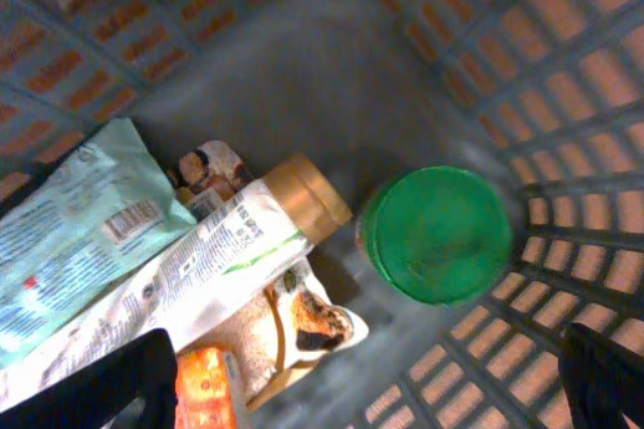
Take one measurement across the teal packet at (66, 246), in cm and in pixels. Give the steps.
Physical size ≈ 6.1 cm
Opposite edges: (29, 198), (100, 290)
Size in pixels = √((100 − 29)² + (290 − 198)²) = 116 px
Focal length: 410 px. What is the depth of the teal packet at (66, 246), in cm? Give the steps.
Distance = focal length × physical size / size in pixels = 410 × 6.1 / 116 = 21.6 cm
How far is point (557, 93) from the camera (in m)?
0.19
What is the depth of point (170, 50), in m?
0.22
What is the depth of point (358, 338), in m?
0.24
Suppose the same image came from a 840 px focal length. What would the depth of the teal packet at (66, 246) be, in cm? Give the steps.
Distance = focal length × physical size / size in pixels = 840 × 6.1 / 116 = 44.2 cm
